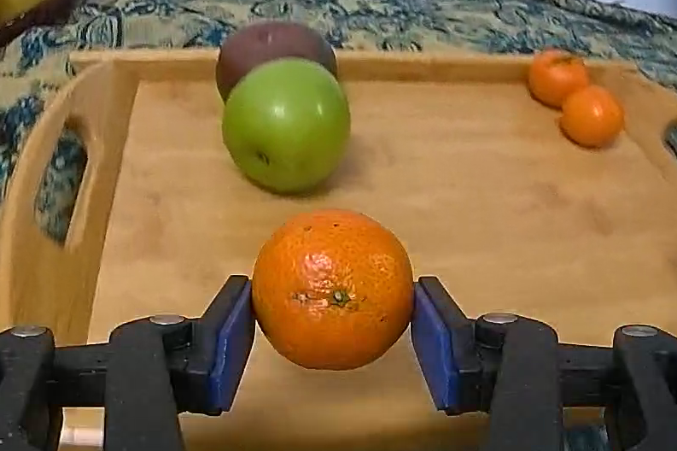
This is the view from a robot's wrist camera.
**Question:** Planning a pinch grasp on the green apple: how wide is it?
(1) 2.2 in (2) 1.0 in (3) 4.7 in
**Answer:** 1

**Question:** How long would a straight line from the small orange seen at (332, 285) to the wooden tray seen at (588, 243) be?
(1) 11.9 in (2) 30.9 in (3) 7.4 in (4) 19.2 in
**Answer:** 3

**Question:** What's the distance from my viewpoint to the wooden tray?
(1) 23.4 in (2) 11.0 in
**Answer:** 2

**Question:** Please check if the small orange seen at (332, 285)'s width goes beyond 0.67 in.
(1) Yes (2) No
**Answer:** 1

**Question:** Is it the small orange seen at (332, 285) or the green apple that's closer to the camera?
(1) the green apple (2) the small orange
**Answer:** 2

